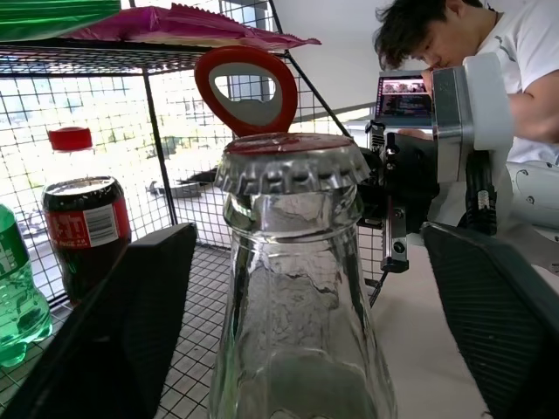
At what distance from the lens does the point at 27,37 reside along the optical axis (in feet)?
0.39

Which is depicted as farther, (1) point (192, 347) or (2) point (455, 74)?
(1) point (192, 347)

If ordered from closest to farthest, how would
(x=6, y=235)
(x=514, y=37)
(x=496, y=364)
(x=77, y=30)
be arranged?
(x=496, y=364)
(x=77, y=30)
(x=6, y=235)
(x=514, y=37)

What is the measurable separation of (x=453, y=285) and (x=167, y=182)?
0.41 m

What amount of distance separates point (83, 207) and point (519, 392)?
0.28 m

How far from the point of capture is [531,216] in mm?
206

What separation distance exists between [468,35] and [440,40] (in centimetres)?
7.2

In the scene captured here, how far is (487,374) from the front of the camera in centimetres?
7.0

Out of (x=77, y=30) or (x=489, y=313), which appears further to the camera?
(x=77, y=30)

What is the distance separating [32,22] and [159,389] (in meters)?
0.13

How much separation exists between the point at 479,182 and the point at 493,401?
0.258 feet

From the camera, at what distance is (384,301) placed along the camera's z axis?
30.7 cm

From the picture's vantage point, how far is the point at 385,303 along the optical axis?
304 mm

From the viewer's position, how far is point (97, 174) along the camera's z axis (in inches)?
10.90

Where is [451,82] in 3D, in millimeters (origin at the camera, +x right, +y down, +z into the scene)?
(69, -51, 139)

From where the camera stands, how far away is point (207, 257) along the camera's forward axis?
40.0 centimetres

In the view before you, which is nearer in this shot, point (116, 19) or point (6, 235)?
point (116, 19)

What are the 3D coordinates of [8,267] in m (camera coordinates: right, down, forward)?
(-0.187, 0.042, 0.233)

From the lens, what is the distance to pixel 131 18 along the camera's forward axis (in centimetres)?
14.3

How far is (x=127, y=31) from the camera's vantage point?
14.8 centimetres

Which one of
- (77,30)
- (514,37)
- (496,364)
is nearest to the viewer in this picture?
(496,364)

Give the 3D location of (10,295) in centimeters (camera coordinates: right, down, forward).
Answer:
(-19.0, 6.2, 23.7)

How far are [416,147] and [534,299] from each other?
0.396 feet
